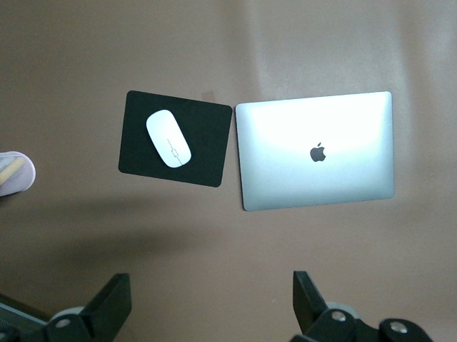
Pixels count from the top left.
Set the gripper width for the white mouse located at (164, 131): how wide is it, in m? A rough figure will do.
0.05
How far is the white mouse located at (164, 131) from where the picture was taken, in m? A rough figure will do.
0.52
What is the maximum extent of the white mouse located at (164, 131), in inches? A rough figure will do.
4
